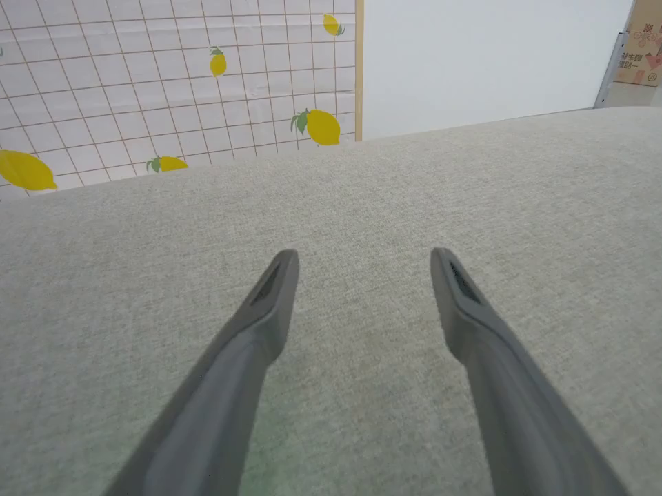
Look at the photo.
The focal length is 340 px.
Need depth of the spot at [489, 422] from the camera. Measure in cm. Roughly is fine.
6 centimetres.
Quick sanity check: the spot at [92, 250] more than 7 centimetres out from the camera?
Yes.
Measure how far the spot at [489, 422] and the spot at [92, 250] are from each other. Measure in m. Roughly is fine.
0.18 metres.
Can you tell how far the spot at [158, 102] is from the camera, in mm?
631 millimetres.
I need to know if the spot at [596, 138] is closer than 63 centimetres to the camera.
Yes.
